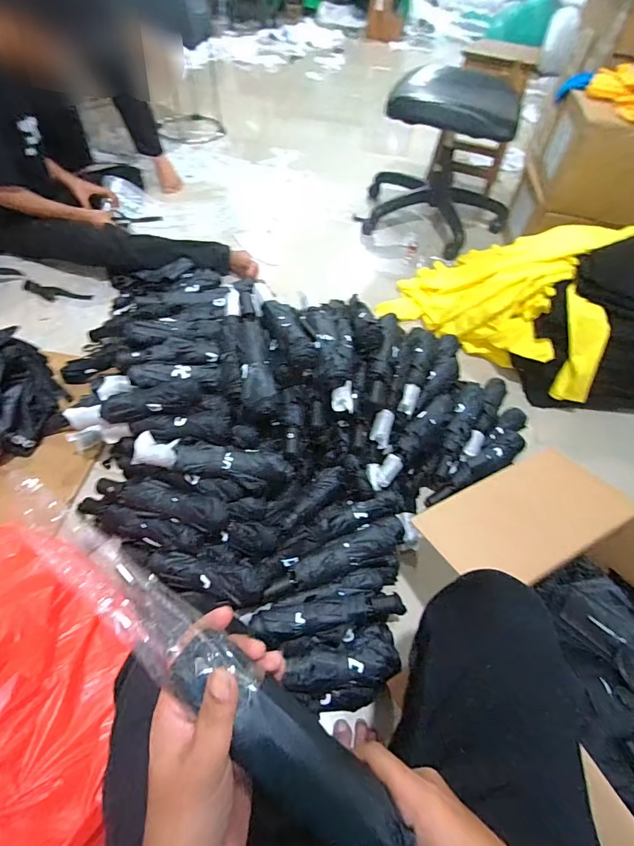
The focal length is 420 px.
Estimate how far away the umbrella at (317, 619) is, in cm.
75.2
